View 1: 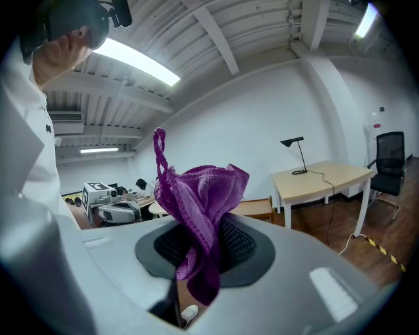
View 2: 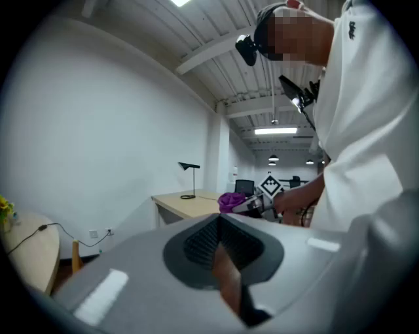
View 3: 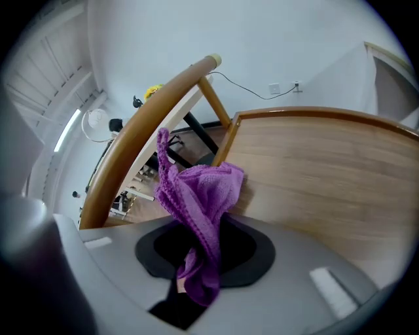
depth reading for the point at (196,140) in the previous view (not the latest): 5.9 feet.
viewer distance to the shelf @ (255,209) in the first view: 2.3 feet.
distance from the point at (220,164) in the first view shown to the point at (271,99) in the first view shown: 4.7 feet.
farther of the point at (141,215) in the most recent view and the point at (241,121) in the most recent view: The point at (141,215) in the most recent view.
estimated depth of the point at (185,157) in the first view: 7.3 feet.
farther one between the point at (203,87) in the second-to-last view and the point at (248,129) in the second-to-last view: The point at (248,129) in the second-to-last view.
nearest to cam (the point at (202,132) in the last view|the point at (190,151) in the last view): The point at (202,132) in the last view.
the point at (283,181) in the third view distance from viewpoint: 0.3 feet.
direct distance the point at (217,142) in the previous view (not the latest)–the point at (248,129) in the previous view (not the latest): 7.3 feet.
